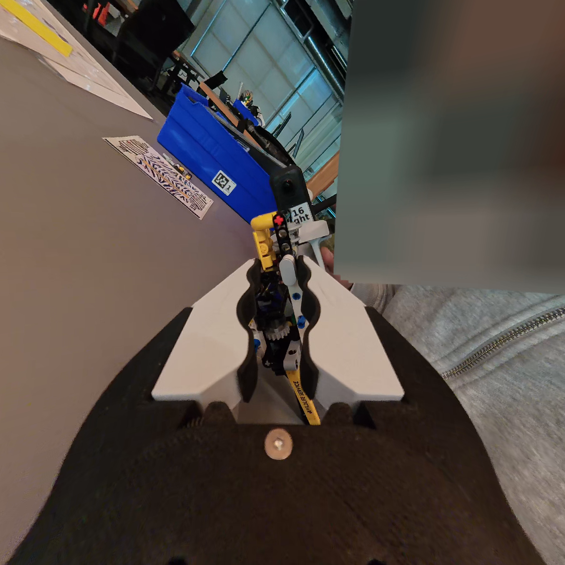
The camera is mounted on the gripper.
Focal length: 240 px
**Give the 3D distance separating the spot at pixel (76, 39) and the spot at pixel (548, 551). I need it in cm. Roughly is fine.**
89

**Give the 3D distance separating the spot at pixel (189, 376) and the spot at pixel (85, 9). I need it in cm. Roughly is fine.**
326

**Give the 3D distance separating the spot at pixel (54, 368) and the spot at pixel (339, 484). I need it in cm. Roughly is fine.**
14

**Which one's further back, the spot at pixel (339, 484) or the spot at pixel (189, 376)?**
spot at pixel (189, 376)

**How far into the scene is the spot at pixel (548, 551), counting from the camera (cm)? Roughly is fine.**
13

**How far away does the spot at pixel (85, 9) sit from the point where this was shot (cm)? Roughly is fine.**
190

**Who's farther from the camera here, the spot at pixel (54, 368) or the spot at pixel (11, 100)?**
spot at pixel (11, 100)

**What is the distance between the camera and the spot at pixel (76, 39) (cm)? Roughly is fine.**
46

